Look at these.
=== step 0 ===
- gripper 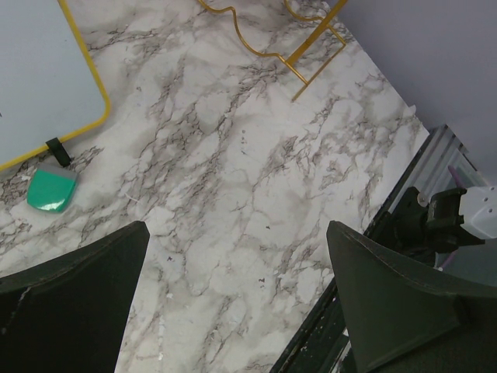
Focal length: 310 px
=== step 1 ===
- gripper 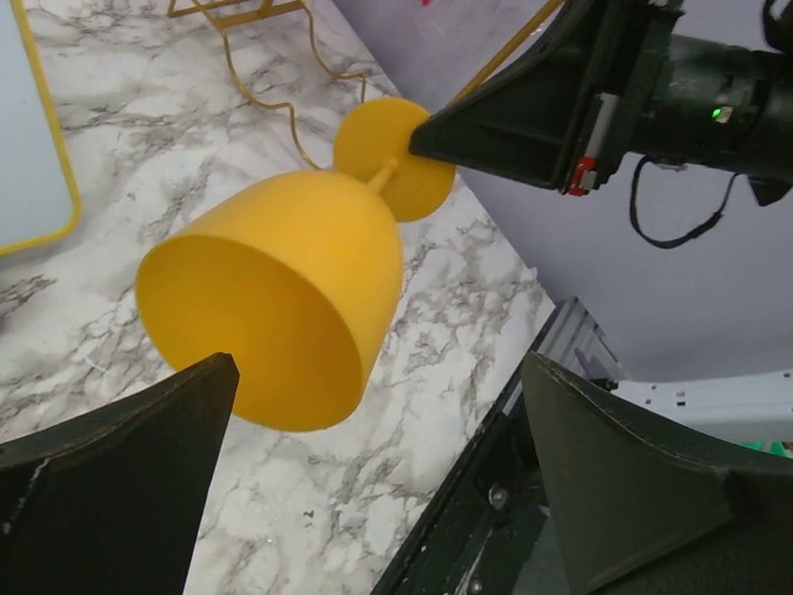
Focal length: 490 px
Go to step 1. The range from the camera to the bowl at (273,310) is 14.9cm.
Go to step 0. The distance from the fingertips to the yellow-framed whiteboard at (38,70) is 29.5cm.
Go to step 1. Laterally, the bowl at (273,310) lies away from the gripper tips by 3.2cm to the left.
